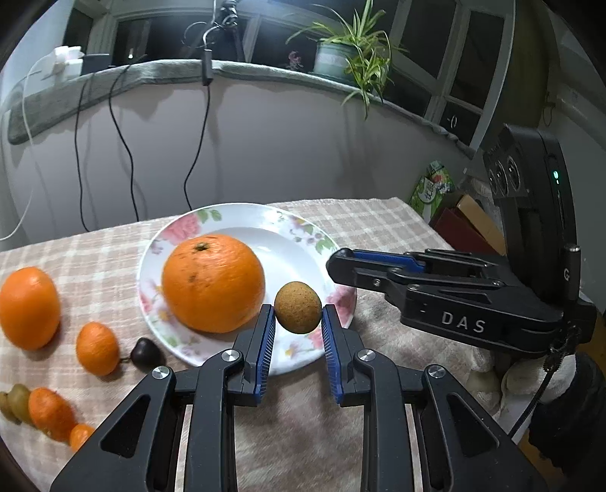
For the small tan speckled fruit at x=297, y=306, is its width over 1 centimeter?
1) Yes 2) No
1) Yes

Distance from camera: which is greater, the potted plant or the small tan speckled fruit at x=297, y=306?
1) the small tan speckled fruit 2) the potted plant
2) the potted plant

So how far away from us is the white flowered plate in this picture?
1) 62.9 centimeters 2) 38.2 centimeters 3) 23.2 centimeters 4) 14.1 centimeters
3) 23.2 centimeters

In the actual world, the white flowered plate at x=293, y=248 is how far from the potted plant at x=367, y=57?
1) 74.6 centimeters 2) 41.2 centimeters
2) 41.2 centimeters

